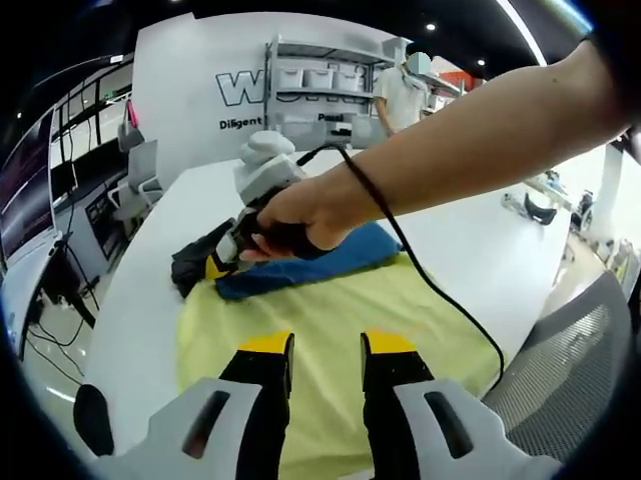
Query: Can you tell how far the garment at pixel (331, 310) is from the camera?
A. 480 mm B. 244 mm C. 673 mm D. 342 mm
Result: B
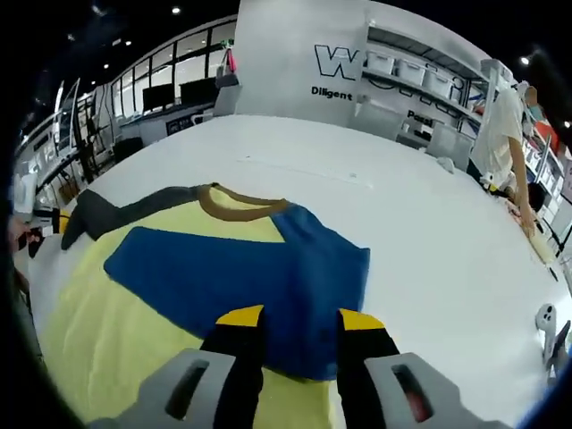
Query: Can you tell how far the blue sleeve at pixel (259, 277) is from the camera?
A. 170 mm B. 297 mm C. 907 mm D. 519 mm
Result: A
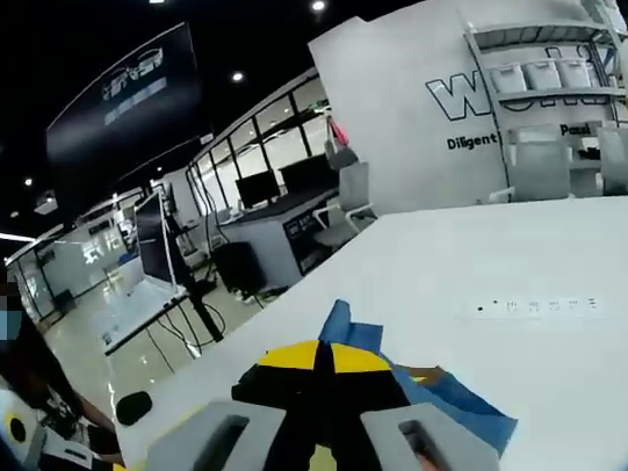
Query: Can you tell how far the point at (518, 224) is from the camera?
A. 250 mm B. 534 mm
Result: B
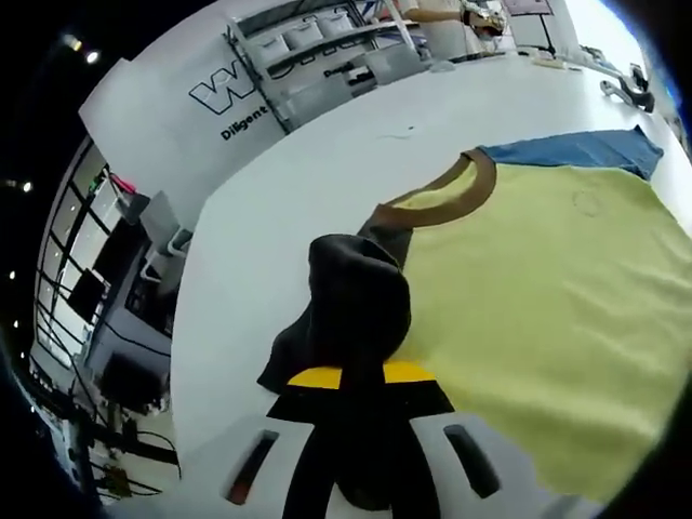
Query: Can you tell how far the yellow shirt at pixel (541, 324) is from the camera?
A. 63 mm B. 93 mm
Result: B
